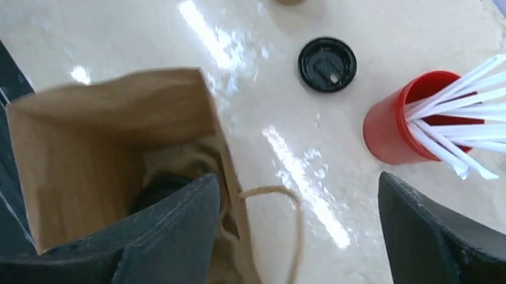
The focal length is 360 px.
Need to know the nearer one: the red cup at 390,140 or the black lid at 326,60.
red cup
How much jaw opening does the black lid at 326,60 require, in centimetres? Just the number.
8.7
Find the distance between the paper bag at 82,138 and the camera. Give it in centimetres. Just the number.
30.3
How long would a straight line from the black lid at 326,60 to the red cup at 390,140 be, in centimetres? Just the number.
17.2
